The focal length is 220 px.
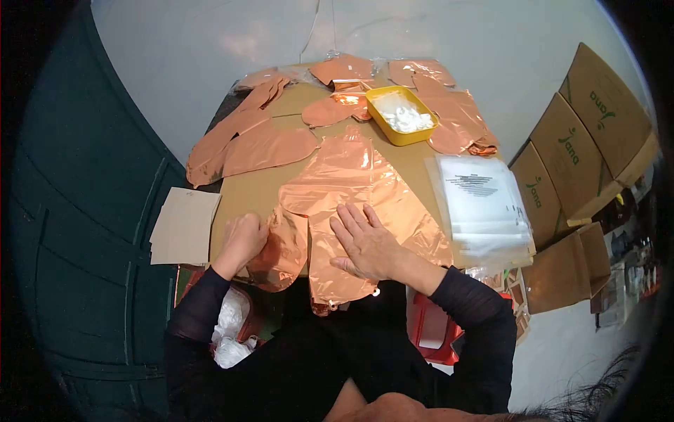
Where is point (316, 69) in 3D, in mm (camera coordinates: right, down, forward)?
(-89, -525, 678)

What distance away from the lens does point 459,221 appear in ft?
1.315

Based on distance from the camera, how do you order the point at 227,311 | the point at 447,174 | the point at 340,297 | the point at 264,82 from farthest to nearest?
the point at 227,311, the point at 264,82, the point at 447,174, the point at 340,297

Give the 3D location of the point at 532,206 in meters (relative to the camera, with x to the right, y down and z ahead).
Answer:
(1.295, -0.023, 1.025)

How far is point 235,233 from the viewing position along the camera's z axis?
0.332 metres

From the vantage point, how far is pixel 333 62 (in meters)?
0.704

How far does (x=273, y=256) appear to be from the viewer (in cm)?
39.8

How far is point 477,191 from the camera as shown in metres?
0.431

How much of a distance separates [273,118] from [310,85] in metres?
0.185

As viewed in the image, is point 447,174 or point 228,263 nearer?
point 228,263

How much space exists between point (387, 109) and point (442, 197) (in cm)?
26.4

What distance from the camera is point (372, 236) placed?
37.6 cm

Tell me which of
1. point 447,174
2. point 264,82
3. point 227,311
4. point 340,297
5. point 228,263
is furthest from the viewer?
point 227,311

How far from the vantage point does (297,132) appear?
53.5 centimetres

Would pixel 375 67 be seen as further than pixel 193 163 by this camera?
Yes

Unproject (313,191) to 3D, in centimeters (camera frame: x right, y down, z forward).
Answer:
(-5.6, -3.9, 44.8)

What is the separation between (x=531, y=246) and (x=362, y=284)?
0.422m

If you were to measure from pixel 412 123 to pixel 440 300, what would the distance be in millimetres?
380

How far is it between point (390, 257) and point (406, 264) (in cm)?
2.9

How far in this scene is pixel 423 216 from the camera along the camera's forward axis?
1.369 ft

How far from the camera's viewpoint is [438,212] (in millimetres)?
417

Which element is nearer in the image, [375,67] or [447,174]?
[447,174]

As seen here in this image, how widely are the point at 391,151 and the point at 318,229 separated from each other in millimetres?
253
